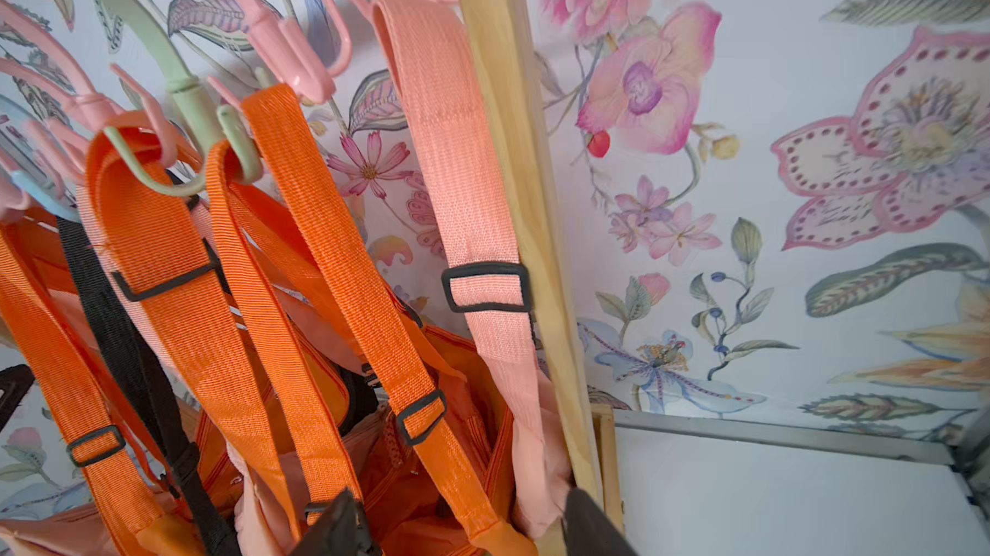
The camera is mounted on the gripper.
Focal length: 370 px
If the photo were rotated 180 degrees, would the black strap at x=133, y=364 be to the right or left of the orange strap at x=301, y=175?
right

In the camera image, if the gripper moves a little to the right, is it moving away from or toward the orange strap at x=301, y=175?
away from

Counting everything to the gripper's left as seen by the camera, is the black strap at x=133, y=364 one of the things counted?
yes

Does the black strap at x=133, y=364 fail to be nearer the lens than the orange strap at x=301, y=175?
yes

